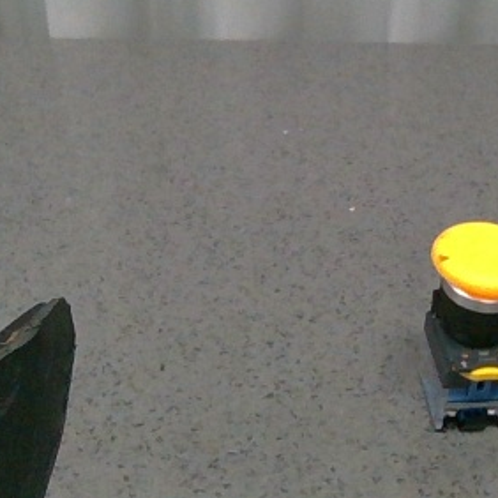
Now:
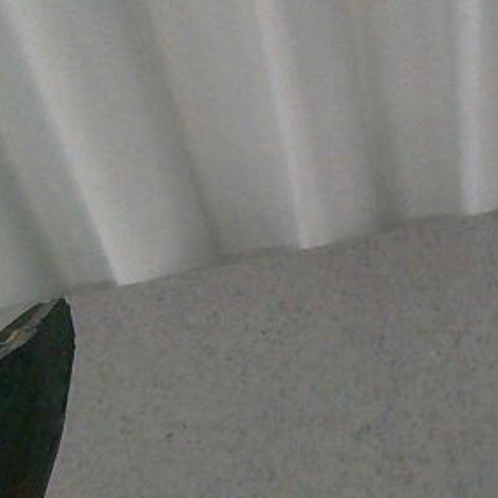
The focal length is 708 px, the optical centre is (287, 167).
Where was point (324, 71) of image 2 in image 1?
out of view
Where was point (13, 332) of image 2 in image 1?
on the gripper
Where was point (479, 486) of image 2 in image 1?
out of view
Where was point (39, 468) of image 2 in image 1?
on the gripper
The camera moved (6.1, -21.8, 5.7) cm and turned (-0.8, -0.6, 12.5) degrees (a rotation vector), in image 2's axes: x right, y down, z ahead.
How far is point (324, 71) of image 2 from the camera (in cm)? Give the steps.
In image 1: out of view, so can't triangulate
Estimated depth: about 53.2 cm
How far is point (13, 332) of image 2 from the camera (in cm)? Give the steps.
In image 1: it moves with the camera, so can't triangulate
Estimated depth: about 8.7 cm
